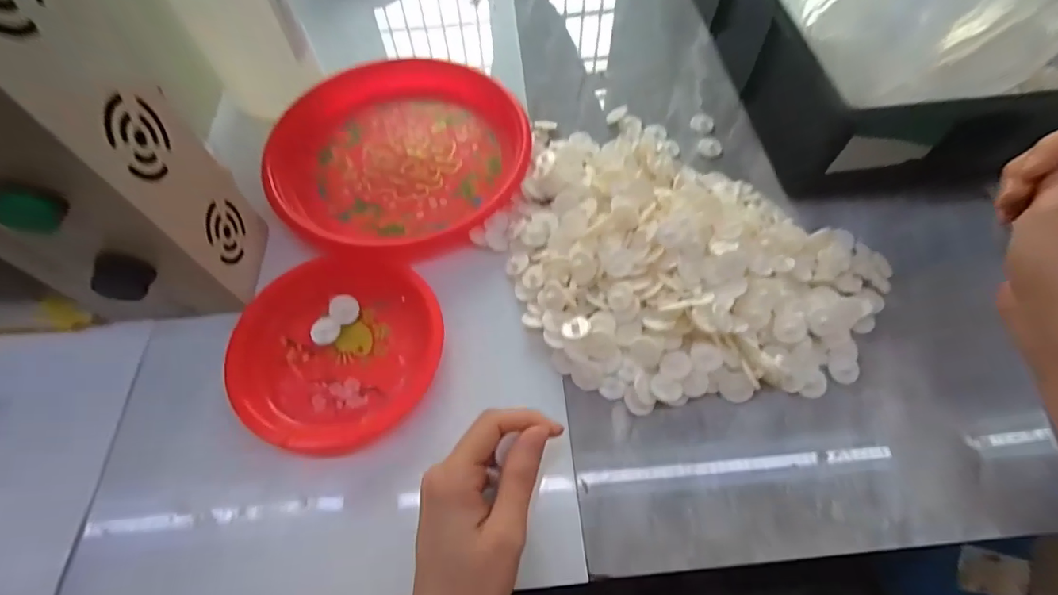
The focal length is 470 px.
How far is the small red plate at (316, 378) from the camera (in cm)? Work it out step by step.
Endpoints: (225, 354), (442, 354)
Actual size ~ 16.1 cm
Size in the image = 442 - 225 = 217 px
Depth = focal length * actual size / size in the image = 470 * 16.1 / 217 = 34.9 cm
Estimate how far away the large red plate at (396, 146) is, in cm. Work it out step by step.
Endpoints: (262, 154), (532, 154)
Actual size ~ 25.7 cm
Size in the image = 532 - 262 = 270 px
Depth = focal length * actual size / size in the image = 470 * 25.7 / 270 = 44.7 cm
